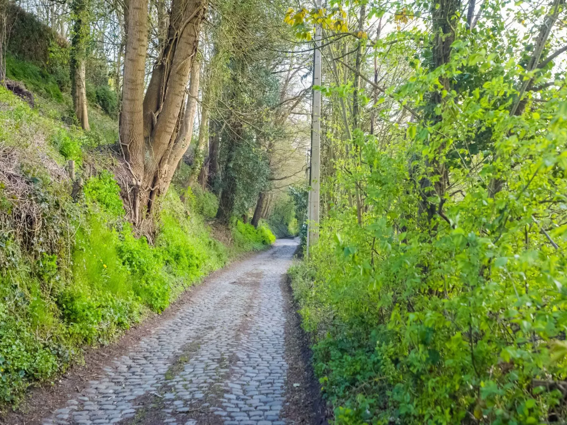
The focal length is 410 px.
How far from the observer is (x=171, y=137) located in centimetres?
1237

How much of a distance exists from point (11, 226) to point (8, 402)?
2373 mm

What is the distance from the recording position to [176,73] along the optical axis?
1168 centimetres

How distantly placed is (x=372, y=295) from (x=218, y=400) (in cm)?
248

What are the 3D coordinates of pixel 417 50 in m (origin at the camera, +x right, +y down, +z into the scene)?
(1.99, -2.39, 6.04)

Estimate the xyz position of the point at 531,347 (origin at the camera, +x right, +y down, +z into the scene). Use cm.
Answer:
(144, 79, 235)

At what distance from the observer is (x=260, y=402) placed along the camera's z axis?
537 centimetres

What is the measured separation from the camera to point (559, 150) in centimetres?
249

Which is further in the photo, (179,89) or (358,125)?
(179,89)

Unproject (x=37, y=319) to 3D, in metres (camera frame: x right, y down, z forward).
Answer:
(-3.33, 1.45, 5.71)

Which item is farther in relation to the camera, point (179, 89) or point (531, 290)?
point (179, 89)

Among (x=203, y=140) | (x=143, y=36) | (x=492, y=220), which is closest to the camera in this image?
(x=492, y=220)

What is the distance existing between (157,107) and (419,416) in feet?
36.1

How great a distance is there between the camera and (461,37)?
14.0 feet

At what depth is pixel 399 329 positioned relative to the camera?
3.18 metres

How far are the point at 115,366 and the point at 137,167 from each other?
248 inches

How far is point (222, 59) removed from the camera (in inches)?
530

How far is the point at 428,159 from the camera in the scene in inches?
148

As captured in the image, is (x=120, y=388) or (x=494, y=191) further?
(x=120, y=388)

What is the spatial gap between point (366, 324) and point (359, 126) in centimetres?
645

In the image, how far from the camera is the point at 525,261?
1846mm

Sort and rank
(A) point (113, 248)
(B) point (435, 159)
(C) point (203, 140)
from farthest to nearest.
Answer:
(C) point (203, 140) > (A) point (113, 248) > (B) point (435, 159)

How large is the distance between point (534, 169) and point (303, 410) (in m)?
4.18
